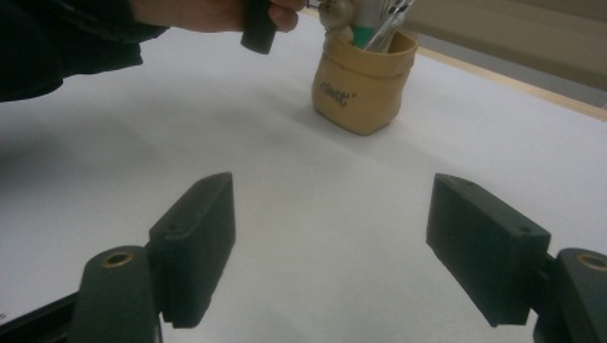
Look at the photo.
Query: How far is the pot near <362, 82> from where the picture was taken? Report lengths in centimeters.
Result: 25.2 cm
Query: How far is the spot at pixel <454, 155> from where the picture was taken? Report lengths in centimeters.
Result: 27.9 cm
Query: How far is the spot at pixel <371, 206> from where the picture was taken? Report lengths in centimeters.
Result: 22.2 cm
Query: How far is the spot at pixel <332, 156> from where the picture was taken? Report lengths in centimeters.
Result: 26.2 cm
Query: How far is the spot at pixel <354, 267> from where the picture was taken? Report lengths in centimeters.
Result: 18.4 cm
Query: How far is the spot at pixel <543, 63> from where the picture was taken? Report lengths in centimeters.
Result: 141.0 cm
